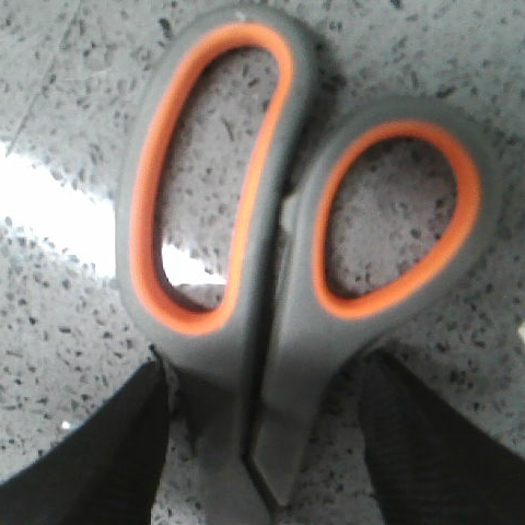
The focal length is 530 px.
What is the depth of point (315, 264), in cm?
11.3
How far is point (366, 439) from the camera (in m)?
0.120
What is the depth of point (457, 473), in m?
0.071
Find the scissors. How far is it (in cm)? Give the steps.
Location: (256, 360)
Edge pixels: (125, 157), (367, 343)
Size in pixels = sqrt((367 - 125)**2 + (343 - 157)**2) = 305 px
Physical size ~ 6.6 cm
Depth = focal length * physical size / size in pixels = 530 * 6.6 / 305 = 11.5 cm
